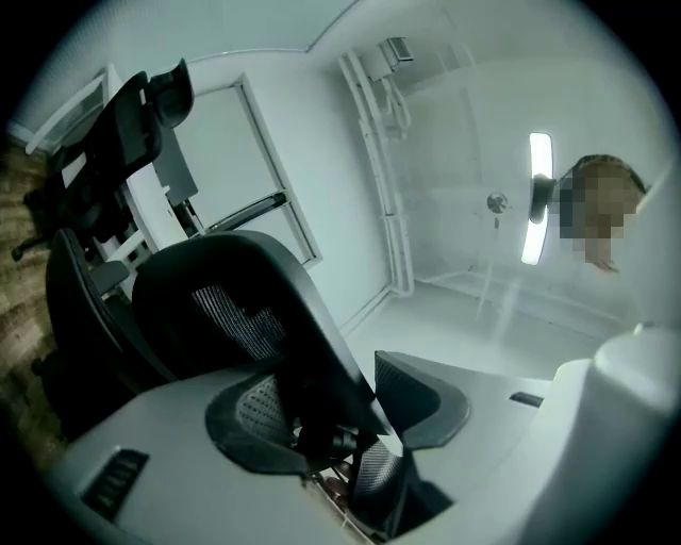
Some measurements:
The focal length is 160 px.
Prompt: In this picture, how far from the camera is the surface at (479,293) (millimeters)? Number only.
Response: 1988

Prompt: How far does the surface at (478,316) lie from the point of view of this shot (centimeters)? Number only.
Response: 182.4

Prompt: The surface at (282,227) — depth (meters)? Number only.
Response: 1.605

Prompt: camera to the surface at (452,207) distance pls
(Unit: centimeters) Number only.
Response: 188.1

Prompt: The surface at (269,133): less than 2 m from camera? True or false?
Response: True

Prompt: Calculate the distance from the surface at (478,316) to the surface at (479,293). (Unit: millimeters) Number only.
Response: 387

